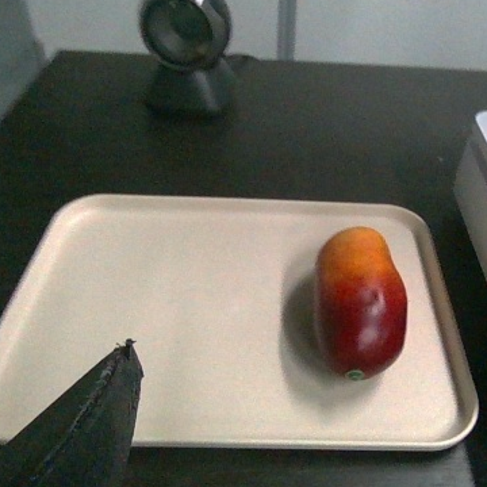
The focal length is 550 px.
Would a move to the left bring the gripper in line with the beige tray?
yep
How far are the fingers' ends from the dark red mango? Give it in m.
About 0.220 m straight-line.
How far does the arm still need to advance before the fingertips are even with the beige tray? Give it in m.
Roughly 0.220 m ahead of the tips.
